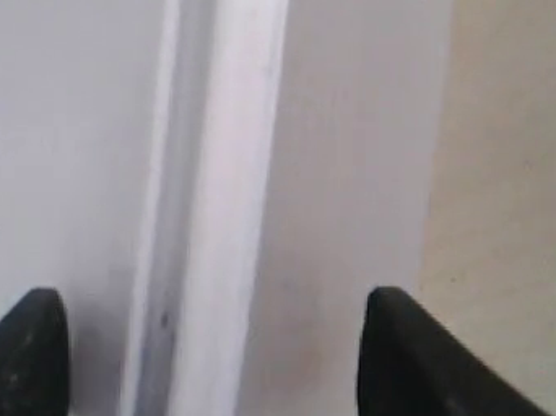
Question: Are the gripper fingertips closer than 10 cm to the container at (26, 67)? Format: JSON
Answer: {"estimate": true}

